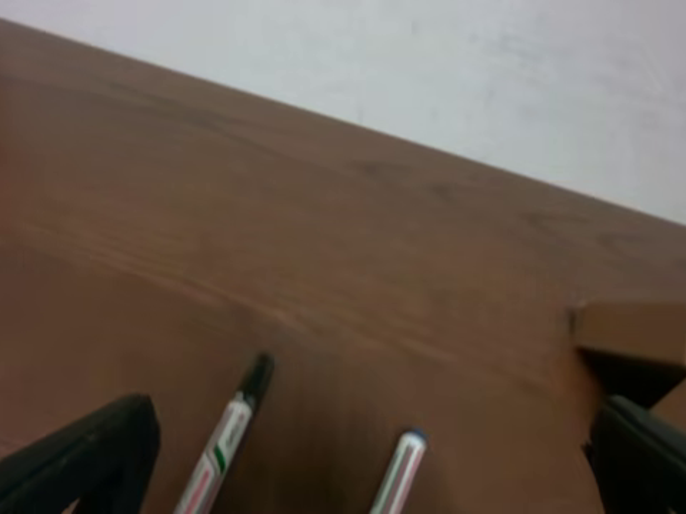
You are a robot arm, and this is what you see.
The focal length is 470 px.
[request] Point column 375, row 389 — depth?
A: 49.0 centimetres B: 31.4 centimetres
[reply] B
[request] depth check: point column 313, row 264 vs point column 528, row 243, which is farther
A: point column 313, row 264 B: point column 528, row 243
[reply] B
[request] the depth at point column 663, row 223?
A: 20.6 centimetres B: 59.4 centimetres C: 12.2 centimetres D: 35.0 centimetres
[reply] B
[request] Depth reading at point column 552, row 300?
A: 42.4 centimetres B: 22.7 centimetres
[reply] A
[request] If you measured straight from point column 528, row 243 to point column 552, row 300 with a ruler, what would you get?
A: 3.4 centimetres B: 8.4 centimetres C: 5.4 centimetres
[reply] B
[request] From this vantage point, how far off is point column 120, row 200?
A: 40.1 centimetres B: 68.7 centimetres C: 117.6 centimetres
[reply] A
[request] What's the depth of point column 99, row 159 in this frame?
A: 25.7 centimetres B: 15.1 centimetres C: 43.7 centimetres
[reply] C
